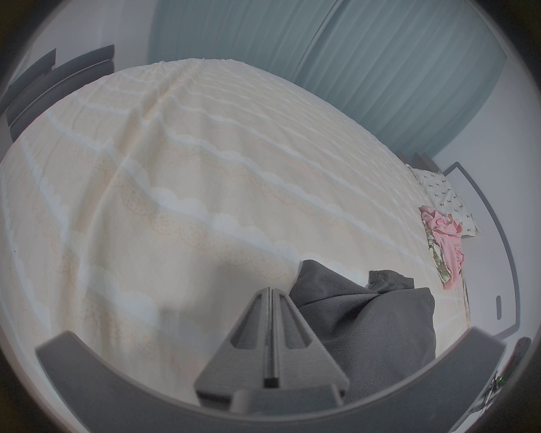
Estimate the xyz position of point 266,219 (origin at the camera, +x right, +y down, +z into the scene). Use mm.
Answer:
(-2, 3, 129)

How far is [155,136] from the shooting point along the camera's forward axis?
12.0cm

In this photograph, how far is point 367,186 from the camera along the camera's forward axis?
26.4 cm

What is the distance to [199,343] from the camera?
0.07 m

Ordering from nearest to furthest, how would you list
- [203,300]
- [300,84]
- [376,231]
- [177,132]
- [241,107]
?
[203,300]
[177,132]
[376,231]
[241,107]
[300,84]

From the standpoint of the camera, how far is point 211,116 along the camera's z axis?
0.18m

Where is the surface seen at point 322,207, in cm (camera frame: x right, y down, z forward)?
(6.3, -1.1, 16.8)

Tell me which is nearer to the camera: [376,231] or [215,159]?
[215,159]

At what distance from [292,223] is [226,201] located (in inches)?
2.50

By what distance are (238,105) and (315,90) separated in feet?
4.01

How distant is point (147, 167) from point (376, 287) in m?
0.25

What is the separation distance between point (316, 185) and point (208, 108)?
210 millimetres

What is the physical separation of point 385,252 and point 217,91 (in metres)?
0.44

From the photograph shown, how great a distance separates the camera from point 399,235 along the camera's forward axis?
0.750 feet

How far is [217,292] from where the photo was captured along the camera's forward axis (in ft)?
0.28

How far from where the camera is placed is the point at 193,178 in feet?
0.39

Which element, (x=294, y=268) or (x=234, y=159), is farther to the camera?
(x=234, y=159)

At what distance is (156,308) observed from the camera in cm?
6.5

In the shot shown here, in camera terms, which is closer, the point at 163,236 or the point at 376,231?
the point at 163,236

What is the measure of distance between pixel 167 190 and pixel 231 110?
0.635ft

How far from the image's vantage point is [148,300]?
0.213 feet

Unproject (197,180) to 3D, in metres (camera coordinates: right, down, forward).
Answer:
(-0.063, -0.032, 0.120)

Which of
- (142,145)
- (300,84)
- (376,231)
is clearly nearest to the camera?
(142,145)
